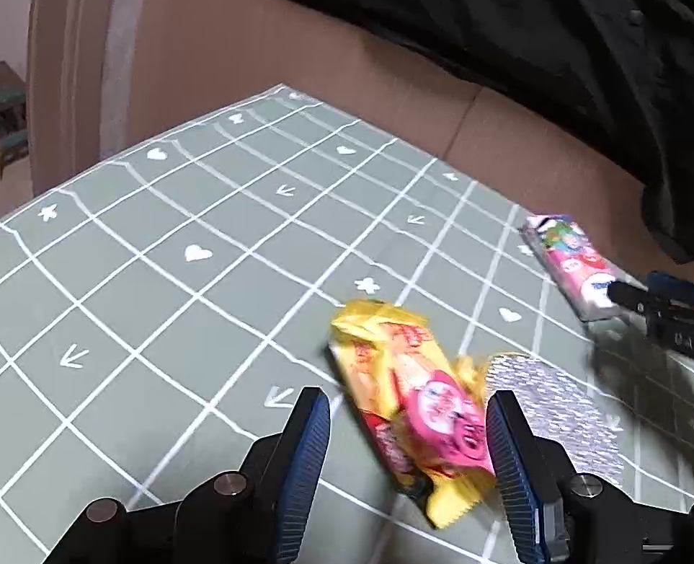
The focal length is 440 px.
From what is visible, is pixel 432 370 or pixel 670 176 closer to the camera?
pixel 432 370

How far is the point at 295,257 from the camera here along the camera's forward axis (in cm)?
27.2

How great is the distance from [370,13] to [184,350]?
0.365 meters

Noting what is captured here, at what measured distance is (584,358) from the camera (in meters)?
0.284

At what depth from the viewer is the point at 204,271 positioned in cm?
24.2

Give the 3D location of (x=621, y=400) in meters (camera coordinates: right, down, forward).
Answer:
(0.192, 0.085, 0.262)

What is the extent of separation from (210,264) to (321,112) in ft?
0.843

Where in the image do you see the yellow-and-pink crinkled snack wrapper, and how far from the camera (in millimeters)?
[413, 411], 163 millimeters

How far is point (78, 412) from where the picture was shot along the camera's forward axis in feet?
0.532

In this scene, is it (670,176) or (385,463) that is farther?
(670,176)

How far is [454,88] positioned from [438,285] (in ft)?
0.737

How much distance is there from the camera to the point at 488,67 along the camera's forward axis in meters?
0.361

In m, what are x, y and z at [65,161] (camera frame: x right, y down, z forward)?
(-0.445, -0.184, 0.571)

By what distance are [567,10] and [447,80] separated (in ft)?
0.462

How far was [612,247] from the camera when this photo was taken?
0.397 meters

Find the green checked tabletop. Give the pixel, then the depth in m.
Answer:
(116, 301), 0.209 m

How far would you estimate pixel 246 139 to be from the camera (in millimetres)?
356

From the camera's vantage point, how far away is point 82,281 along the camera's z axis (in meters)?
0.210

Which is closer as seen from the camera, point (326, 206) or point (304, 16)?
point (326, 206)
